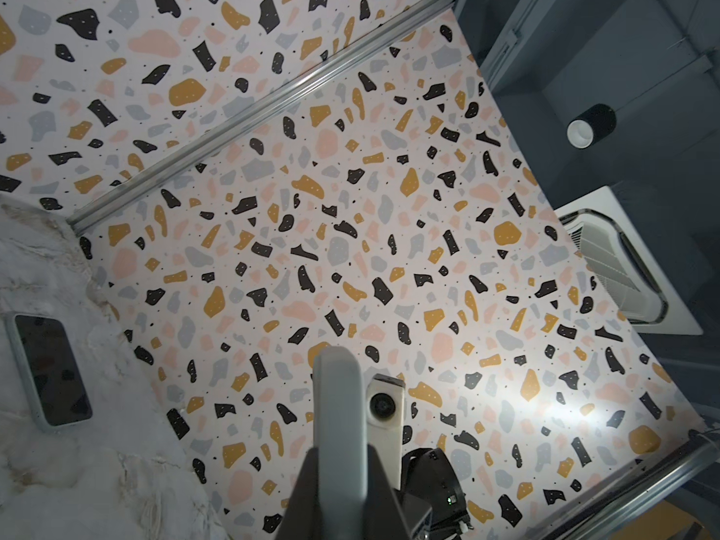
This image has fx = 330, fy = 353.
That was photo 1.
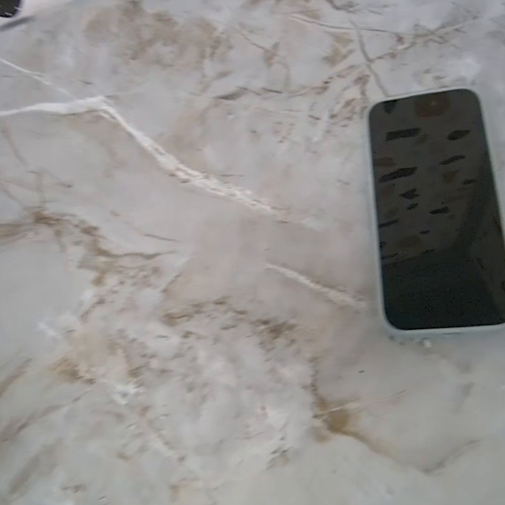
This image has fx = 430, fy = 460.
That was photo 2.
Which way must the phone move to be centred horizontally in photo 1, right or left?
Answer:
right
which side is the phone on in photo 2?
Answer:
right
